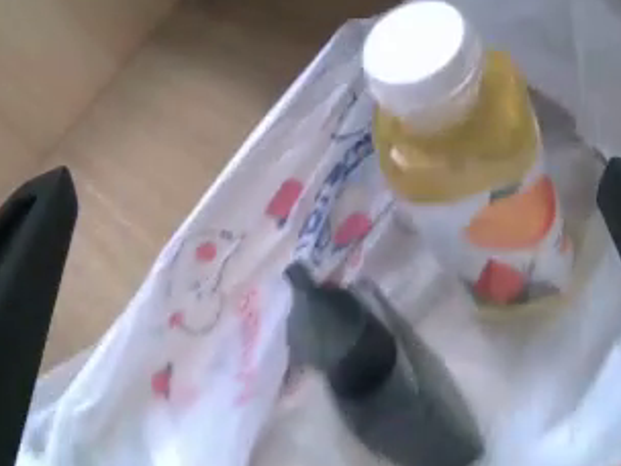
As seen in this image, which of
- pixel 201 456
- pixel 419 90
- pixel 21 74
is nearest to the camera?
pixel 419 90

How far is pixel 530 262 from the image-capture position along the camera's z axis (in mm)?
299

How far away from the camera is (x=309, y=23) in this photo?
53.6 cm

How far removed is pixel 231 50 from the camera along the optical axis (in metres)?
0.561

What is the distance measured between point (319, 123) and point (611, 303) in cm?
17.4

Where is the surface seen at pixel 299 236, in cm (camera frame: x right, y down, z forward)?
(-0.7, 0.1, 37.9)

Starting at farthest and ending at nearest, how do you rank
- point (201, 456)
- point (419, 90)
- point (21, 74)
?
point (21, 74) > point (201, 456) > point (419, 90)

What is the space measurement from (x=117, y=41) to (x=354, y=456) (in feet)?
1.439

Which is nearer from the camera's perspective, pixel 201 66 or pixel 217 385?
pixel 217 385

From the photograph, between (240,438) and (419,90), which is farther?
(240,438)

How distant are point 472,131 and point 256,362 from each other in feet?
0.589

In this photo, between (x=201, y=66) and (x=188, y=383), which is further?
(x=201, y=66)

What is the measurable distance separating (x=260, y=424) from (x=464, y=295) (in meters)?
0.125

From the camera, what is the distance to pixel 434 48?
22.2 cm

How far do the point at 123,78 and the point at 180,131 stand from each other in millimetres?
117

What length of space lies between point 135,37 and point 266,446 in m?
0.418

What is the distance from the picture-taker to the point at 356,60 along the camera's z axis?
36.3cm

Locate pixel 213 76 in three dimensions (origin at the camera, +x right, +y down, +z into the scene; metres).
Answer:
(-0.081, -0.131, 0.552)

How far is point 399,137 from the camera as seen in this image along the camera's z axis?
24.5 centimetres

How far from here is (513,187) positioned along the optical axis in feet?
0.839

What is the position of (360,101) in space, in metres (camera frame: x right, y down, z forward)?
(0.028, -0.075, 0.379)

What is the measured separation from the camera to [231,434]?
342mm

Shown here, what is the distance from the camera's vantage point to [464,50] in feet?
0.719
